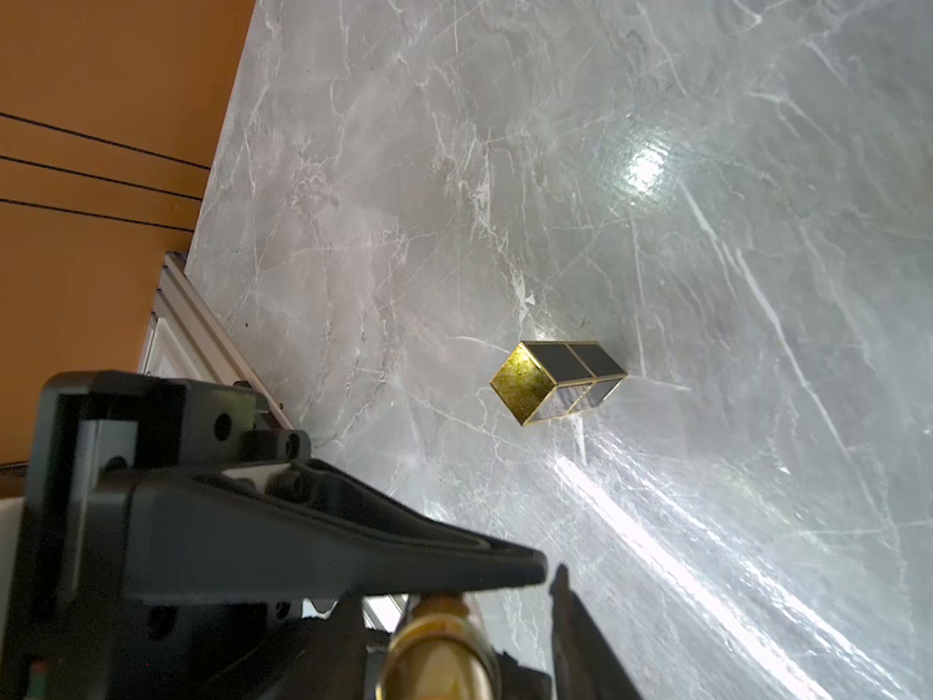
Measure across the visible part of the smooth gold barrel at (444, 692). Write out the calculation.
Real size ≈ 2.0 cm
Edge pixels: (377, 692), (499, 692)
Size in the image = 499 - 377 = 122 px
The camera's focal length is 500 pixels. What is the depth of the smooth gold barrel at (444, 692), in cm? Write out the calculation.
Depth = focal length × real size / size in the image = 500 × 2.0 / 122 = 8.2 cm
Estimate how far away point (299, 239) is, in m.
0.419
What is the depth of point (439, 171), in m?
0.324
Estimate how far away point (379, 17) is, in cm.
36.3
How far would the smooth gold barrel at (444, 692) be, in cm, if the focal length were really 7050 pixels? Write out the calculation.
Depth = focal length × real size / size in the image = 7050 × 2.0 / 122 = 115.6 cm
